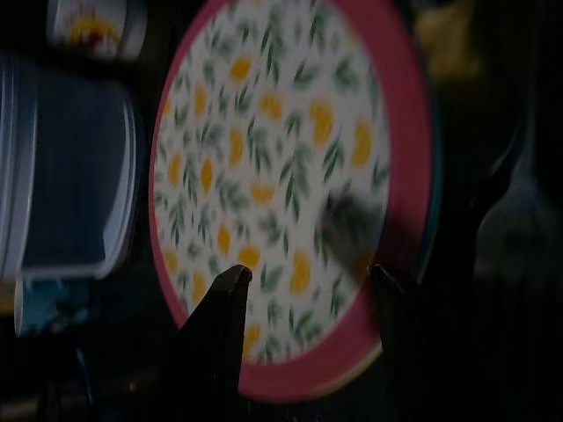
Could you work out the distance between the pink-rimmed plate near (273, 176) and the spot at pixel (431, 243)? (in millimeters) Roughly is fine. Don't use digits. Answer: Eighty-one millimetres
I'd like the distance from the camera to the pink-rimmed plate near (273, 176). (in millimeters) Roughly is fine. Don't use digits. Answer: One hundred sixty-eight millimetres
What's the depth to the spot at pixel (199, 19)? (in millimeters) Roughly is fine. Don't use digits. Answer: Two hundred twelve millimetres
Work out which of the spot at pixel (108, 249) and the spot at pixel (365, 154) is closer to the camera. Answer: The spot at pixel (365, 154)
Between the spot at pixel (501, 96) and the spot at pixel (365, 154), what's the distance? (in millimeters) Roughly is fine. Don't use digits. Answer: Forty-five millimetres
